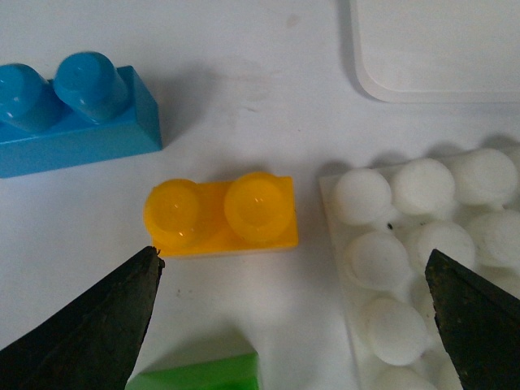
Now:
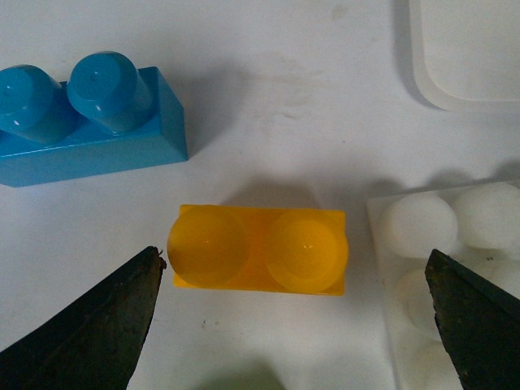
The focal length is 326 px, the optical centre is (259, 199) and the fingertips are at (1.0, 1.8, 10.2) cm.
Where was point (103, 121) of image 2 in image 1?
[85, 111]
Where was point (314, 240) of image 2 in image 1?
[264, 195]
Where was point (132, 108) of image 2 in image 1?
[111, 100]
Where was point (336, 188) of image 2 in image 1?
[293, 169]
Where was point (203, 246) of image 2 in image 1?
[172, 210]
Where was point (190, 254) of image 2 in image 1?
[161, 218]
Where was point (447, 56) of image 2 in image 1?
[380, 56]
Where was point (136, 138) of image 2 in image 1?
[115, 126]
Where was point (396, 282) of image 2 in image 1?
[344, 247]
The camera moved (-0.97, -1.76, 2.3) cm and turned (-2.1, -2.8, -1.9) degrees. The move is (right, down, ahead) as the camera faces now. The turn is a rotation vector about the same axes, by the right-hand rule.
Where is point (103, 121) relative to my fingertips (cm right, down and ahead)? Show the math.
In image 1: (85, 111)
Lens distortion: small
With the camera's turn undone = (85, 111) rotated by (2.1, 2.8, 1.9) degrees = (106, 95)
Parallax in y = 95 - 121 = -26 px
Pixels from centre = 95 - 199 = -104 px
Depth = (focal length · move down - pixels from centre · move ahead) / parallax = (326 · (-1.76) - (-104) · 2.3) / (-26) = (-573.76 - (-239.2)) / (-26) = -334.56 / (-26) = 12.9 cm
Right of the camera = (x - centre x) · depth / focal length = (103 - 259) · 12.9 / 326 = -6.2 cm
Down from the camera = (y - centre y) · depth / focal length = (121 - 199) · 12.9 / 326 = -3.1 cm
Offset = (right, down, depth) - fingertips = (-6.2, -3.1, 12.9) - (1.0, 1.8, 10.2) = (-7.2, -4.9, 2.7) cm
Would the fingertips close on that exact spot? no
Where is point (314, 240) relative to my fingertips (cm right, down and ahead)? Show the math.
In image 1: (264, 195)
Lens distortion: small
With the camera's turn undone = (264, 195) rotated by (2.1, 2.8, 1.9) degrees = (280, 183)
Parallax in y = 183 - 240 = -57 px
Pixels from centre = 183 - 199 = -16 px
Depth = (focal length · move down - pixels from centre · move ahead) / parallax = (326 · (-1.76) - (-16) · 2.3) / (-57) = (-573.76 - (-36.8)) / (-57) = -536.96 / (-57) = 9.4 cm
Right of the camera = (x - centre x) · depth / focal length = (314 - 259) · 9.4 / 326 = 1.6 cm
Down from the camera = (y - centre y) · depth / focal length = (240 - 199) · 9.4 / 326 = 1.2 cm
Offset = (right, down, depth) - fingertips = (1.6, 1.2, 9.4) - (1.0, 1.8, 10.2) = (0.6, -0.6, -0.8) cm
Would the fingertips close on that exact spot? yes
